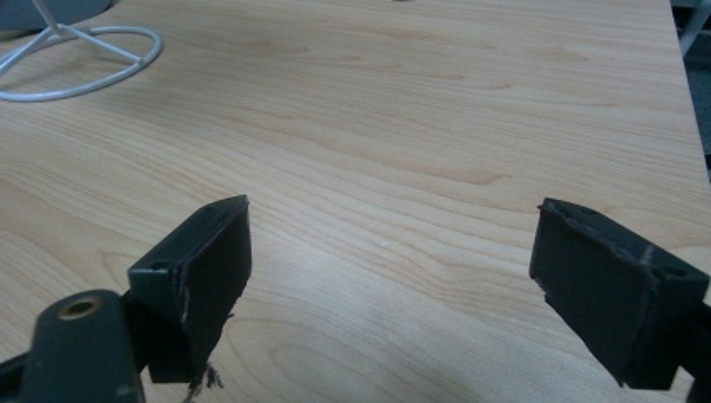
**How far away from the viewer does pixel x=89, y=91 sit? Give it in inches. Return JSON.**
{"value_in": 10.9}

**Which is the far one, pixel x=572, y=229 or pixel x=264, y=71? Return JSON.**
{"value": "pixel x=264, y=71"}

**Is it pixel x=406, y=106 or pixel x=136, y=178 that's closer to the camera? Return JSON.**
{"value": "pixel x=136, y=178"}

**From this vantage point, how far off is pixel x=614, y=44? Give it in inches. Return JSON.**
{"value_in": 11.5}

